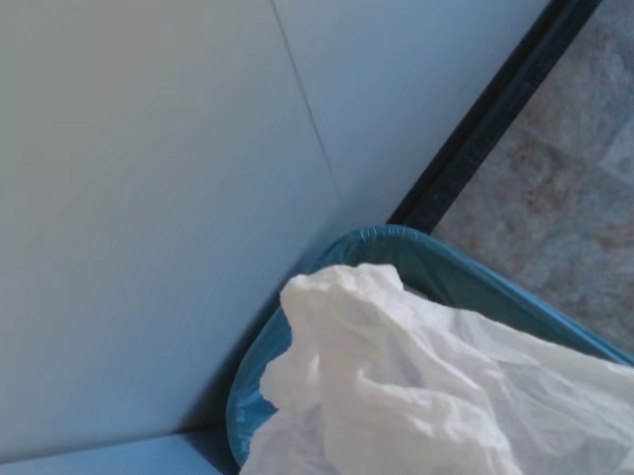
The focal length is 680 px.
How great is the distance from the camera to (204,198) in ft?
1.245

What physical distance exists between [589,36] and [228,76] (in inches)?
32.96

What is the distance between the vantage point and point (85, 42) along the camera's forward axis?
0.235m

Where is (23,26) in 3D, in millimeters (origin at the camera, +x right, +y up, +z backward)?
(-90, 64, -209)

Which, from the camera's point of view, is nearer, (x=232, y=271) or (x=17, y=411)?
(x=17, y=411)

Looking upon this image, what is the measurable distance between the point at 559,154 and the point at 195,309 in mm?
676

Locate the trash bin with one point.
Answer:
(440,255)

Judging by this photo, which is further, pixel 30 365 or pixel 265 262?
pixel 265 262

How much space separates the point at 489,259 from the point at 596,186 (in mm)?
180

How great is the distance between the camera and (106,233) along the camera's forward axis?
0.316 metres

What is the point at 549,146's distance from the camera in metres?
0.970

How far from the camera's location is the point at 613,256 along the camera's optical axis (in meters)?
0.925

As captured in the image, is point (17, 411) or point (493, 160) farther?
point (493, 160)

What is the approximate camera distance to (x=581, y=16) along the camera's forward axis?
3.299 ft

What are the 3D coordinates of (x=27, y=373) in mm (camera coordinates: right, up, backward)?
(-140, -66, -331)

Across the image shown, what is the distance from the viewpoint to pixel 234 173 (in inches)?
15.49

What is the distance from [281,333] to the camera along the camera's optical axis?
0.593 m

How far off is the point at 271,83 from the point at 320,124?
10.2 cm
